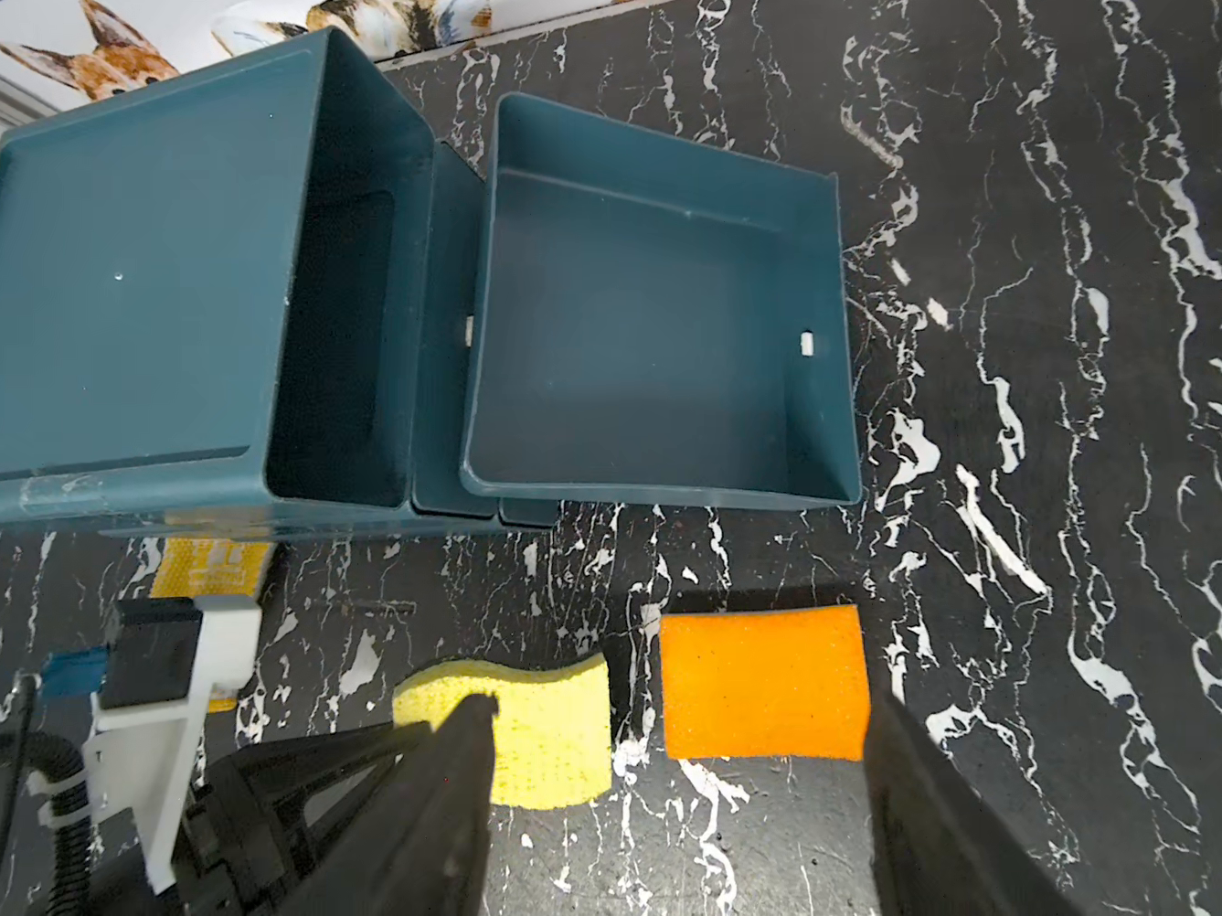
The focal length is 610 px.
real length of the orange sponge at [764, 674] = 114 millimetres
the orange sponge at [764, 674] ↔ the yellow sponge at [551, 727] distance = 119 millimetres
